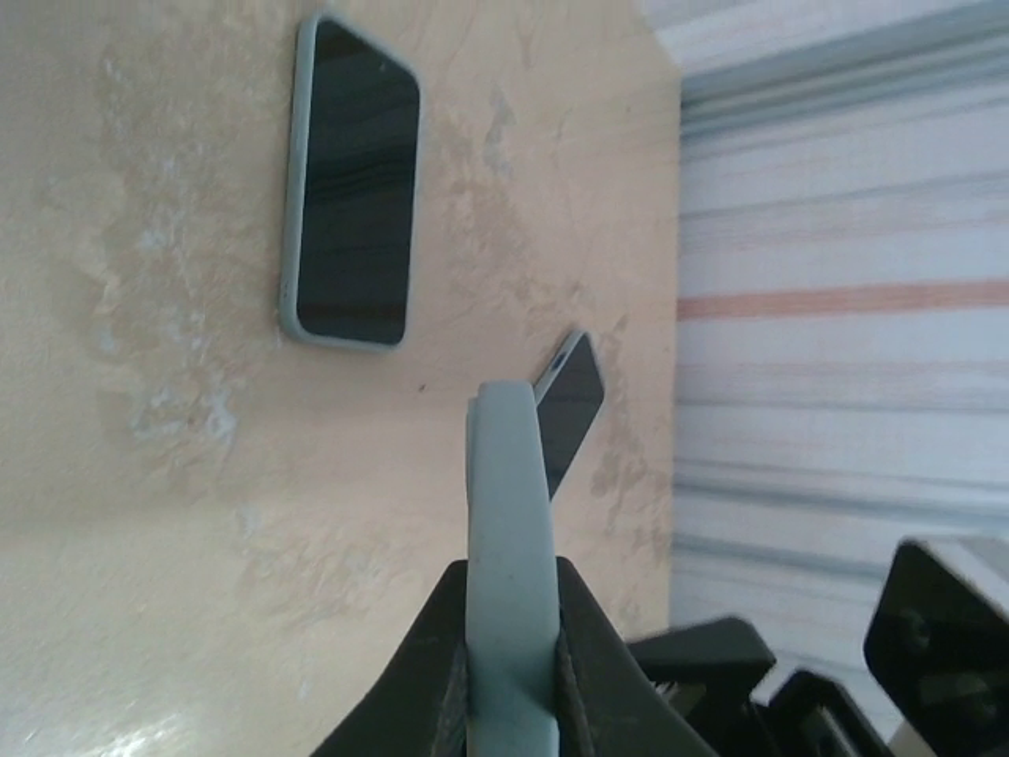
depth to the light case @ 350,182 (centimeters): 28.9
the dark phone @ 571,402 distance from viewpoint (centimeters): 47.6
